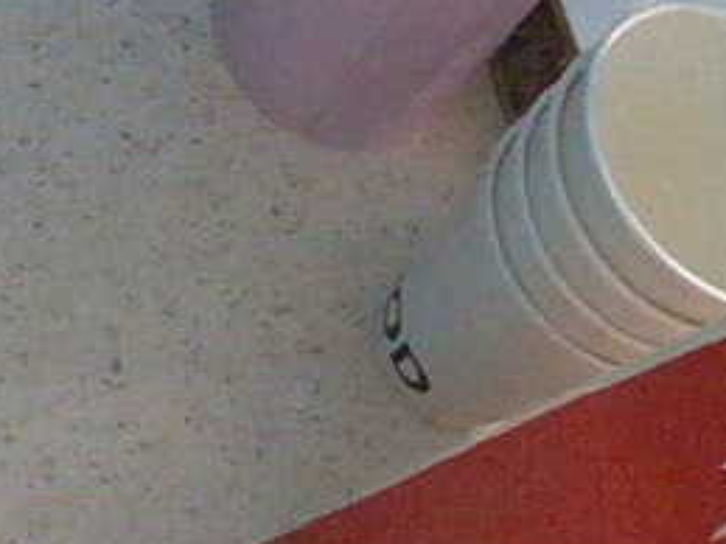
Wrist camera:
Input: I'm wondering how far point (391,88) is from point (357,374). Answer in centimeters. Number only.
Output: 10.2
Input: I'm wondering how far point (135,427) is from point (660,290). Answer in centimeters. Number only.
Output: 17.7
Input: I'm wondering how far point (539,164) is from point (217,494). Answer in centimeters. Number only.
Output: 15.7
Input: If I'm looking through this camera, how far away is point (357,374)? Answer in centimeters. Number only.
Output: 39.0
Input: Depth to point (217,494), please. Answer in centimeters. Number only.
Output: 35.5
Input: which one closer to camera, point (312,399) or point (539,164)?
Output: point (539,164)
